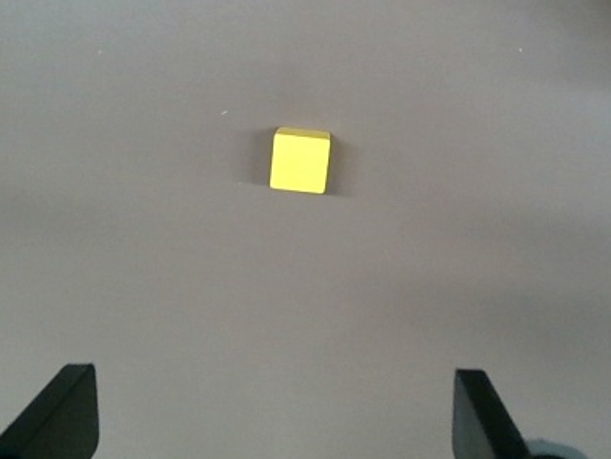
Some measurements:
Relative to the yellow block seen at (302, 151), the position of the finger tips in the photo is lower.
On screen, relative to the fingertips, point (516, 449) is lower.
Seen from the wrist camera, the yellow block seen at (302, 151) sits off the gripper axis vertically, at 2.6 cm up.
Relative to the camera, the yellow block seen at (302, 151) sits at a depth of 54.1 cm.
